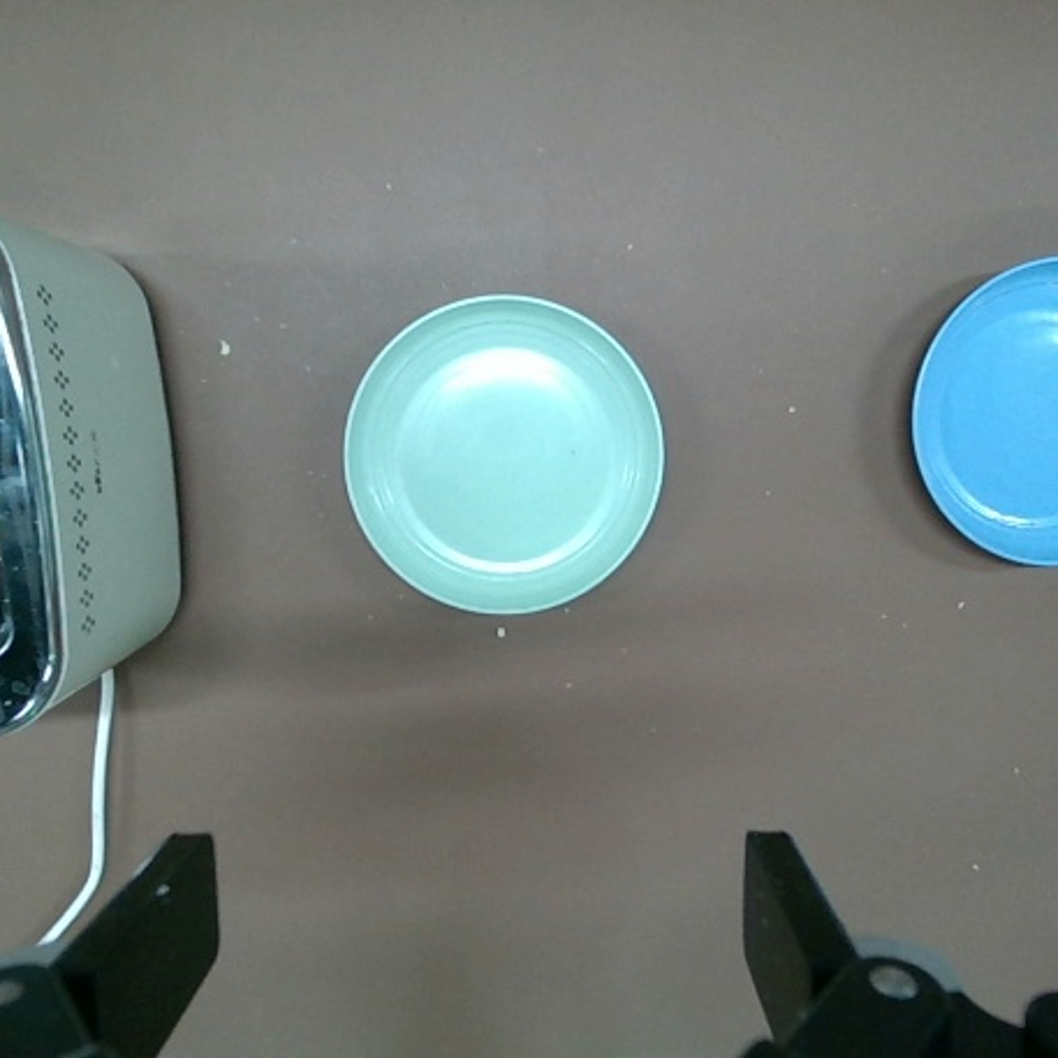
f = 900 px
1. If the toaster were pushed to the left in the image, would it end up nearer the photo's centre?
No
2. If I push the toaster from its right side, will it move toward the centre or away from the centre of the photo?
Away from the centre
